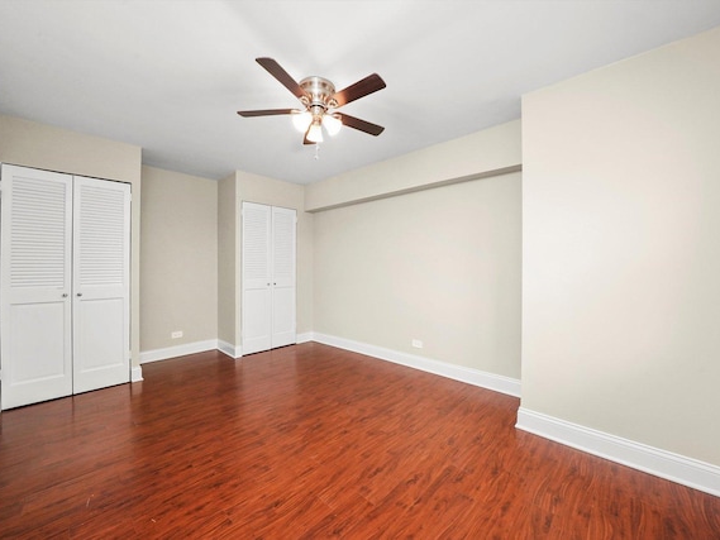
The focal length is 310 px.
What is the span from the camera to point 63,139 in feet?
10.5

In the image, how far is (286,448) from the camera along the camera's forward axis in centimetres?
228

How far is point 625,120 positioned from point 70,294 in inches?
202

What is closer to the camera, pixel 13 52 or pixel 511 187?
pixel 13 52

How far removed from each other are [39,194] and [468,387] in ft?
15.8

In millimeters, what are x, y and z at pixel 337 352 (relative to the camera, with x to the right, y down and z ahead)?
(-349, 1293, 4827)

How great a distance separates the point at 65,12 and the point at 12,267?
95.2 inches

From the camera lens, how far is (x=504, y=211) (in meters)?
3.27

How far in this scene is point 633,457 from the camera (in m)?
2.03

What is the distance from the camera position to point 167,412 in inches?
112

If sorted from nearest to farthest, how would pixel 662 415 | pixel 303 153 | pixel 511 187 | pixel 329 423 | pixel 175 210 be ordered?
pixel 662 415 < pixel 329 423 < pixel 511 187 < pixel 303 153 < pixel 175 210

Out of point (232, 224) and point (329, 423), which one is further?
point (232, 224)

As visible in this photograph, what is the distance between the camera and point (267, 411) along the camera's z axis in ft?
9.39

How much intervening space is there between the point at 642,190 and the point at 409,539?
2.54 meters

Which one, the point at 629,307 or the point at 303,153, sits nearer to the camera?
the point at 629,307

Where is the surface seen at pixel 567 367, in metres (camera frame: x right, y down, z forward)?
(1.60, 0.75, 2.31)

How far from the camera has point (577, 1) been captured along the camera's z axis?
5.31 feet

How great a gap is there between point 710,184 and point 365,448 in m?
2.82

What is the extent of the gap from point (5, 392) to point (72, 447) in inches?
50.0

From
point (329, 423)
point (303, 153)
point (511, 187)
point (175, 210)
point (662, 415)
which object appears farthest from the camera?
point (175, 210)

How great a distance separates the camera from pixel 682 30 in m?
1.80

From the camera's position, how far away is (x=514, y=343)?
3.19m

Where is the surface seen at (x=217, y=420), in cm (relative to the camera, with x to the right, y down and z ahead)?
(-124, 131, 270)
